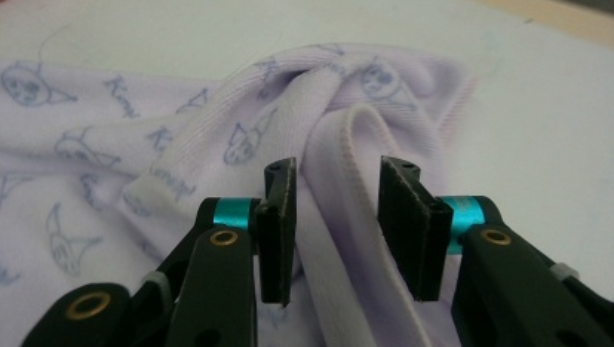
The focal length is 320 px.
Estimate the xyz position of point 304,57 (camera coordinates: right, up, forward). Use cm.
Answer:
(-0.1, 5.3, 14.8)

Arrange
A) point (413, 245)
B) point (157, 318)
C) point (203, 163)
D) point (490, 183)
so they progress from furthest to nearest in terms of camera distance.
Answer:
1. point (490, 183)
2. point (203, 163)
3. point (413, 245)
4. point (157, 318)

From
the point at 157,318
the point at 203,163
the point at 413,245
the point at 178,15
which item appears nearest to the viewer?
the point at 157,318

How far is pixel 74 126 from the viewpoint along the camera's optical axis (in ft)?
0.50

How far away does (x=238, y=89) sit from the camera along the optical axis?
0.14 metres

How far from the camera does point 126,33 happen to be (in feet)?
0.77

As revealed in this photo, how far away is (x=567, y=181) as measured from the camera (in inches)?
6.18

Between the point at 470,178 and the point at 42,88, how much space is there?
8.51 inches

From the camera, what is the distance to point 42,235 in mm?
126

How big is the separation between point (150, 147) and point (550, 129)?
0.667ft

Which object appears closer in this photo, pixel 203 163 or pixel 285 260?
pixel 285 260

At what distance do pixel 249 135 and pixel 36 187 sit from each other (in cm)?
9.9

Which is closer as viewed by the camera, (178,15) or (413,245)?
(413,245)

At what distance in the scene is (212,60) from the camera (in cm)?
21.4

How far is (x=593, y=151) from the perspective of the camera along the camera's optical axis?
16.5 cm

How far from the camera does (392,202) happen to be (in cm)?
9.1

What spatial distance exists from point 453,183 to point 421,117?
3.6 cm

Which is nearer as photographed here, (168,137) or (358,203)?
(358,203)

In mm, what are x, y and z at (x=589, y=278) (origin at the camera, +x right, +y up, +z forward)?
(117, -43, 134)

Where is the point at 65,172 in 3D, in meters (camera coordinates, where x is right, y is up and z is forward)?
(-0.111, 0.000, 0.147)

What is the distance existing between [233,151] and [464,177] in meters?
0.11

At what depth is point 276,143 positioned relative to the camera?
12.4 cm

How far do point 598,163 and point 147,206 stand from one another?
21.2 cm
